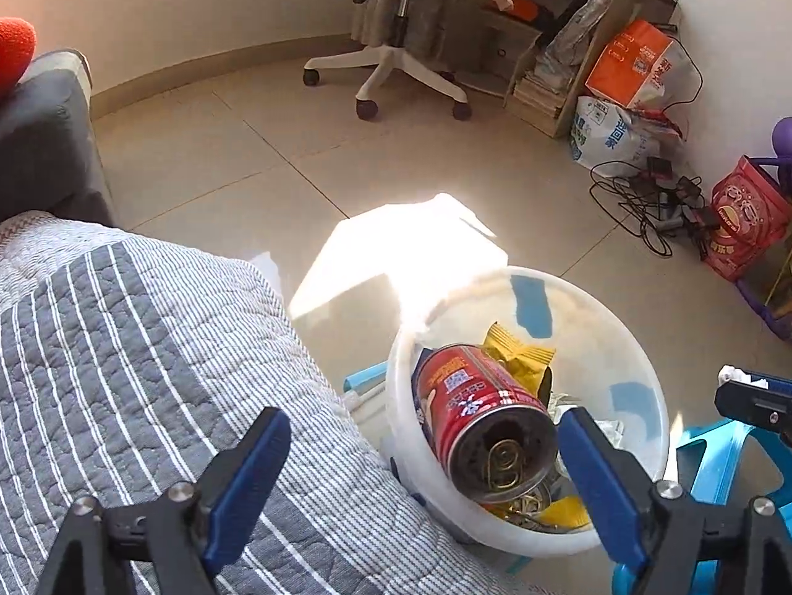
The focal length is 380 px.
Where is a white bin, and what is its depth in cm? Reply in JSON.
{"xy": [592, 355], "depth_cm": 29.9}
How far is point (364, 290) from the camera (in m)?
0.66
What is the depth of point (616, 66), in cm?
86.7
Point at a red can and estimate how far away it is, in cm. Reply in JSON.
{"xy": [485, 418], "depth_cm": 16.4}
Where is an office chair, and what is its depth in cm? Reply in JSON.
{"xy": [403, 15], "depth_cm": 91.4}
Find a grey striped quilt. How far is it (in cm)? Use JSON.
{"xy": [131, 387], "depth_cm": 18.6}
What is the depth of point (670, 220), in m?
0.96
